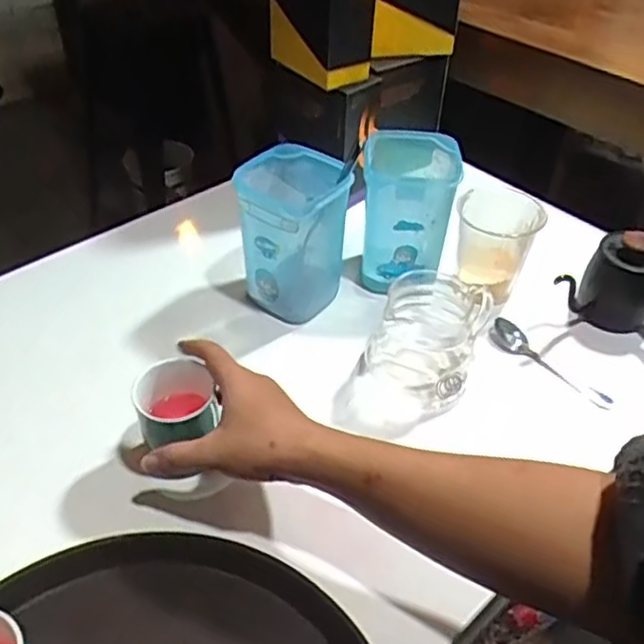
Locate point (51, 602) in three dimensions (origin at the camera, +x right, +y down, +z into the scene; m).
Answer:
(-0.191, 0.199, 0.472)

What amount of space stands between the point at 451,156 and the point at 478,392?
24.9 cm

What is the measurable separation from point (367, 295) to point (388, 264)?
50 mm

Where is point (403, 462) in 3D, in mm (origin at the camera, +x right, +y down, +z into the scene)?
(54, 93, 439)

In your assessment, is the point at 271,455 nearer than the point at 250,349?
Yes

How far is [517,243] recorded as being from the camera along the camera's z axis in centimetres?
67.2

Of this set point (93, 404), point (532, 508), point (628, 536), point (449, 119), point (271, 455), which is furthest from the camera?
point (449, 119)

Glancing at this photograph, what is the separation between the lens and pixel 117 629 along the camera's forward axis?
0.460 meters

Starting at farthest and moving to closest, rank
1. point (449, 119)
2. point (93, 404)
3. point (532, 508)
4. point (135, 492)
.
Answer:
1. point (449, 119)
2. point (93, 404)
3. point (135, 492)
4. point (532, 508)

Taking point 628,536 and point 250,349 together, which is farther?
point 250,349

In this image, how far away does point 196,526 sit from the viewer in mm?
516

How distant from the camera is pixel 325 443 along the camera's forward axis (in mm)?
462

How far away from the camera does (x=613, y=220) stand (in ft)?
5.163

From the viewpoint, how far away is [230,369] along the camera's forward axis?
513 millimetres

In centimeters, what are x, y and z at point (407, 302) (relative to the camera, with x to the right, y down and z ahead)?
(8.5, -1.9, 66.1)

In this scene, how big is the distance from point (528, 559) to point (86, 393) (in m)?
0.437

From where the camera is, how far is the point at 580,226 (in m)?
0.829

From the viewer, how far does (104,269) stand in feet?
2.460

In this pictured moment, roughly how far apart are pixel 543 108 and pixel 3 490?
2.508 ft

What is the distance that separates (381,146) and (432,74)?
0.173 m

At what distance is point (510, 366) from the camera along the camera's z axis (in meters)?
0.682

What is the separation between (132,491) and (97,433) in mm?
95
